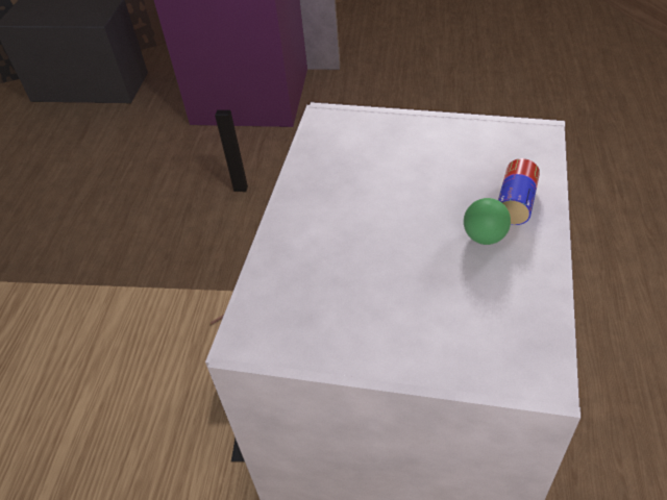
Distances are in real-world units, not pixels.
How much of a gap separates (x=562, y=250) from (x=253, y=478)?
393 mm

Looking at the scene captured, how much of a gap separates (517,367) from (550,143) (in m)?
0.290

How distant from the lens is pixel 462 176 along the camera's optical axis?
0.660 meters

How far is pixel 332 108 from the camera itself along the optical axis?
0.754m

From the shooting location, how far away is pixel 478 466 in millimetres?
562

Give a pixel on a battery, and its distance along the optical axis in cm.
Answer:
(519, 190), 59.3 cm

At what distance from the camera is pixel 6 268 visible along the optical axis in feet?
8.127

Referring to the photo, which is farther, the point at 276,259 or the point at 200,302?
the point at 200,302

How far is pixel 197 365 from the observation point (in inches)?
41.73

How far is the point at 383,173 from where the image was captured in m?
0.672

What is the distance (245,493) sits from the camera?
2.986ft

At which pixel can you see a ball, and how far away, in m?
(487, 221), 0.564 m

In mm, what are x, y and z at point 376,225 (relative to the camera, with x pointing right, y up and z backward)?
(42, 24, -621)

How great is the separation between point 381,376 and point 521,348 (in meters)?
0.116

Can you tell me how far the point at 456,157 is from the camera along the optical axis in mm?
681

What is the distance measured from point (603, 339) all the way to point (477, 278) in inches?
66.96

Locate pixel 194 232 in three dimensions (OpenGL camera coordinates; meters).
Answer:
(-0.538, 0.067, -2.535)

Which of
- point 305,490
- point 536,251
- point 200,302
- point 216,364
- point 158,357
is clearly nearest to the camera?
point 216,364

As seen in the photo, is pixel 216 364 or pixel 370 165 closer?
pixel 216 364
